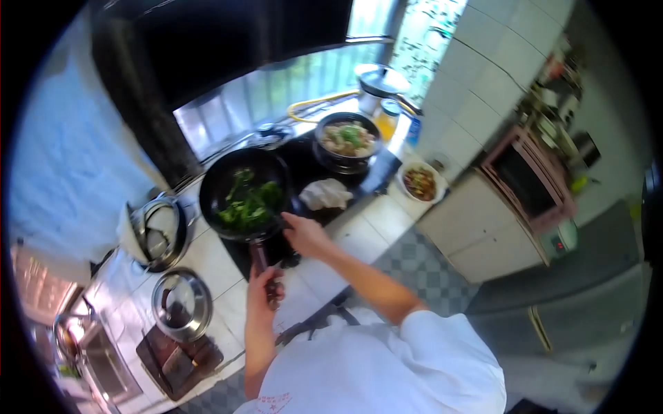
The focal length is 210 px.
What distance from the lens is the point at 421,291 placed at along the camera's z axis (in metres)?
1.358

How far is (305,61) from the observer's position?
76.9 centimetres

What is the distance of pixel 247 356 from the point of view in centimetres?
32.1

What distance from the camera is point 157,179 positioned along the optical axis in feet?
1.787

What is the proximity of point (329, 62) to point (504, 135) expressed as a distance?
33.74 inches

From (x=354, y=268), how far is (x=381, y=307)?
4.03 inches

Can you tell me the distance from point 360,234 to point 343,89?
0.846 meters

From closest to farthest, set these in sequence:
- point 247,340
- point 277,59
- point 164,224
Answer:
point 247,340
point 164,224
point 277,59

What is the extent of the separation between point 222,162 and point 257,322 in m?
0.461

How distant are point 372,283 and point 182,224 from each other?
0.599 m

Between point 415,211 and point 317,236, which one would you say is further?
point 415,211

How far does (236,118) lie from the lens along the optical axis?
763 mm

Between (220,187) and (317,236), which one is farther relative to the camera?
(220,187)

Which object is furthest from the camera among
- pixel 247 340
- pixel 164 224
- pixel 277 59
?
pixel 277 59

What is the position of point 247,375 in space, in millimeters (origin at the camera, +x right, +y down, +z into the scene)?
(-173, 320, 300)

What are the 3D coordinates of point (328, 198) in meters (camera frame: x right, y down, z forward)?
(-0.020, -0.044, 0.625)

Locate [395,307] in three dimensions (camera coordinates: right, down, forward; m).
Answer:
(0.114, 0.179, 0.365)

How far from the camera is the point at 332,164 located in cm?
74.8

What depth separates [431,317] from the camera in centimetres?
30.2

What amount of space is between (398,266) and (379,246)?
2.607ft

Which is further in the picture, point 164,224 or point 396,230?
point 396,230

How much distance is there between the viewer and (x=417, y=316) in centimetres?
31.0

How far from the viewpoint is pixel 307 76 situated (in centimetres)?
85.2
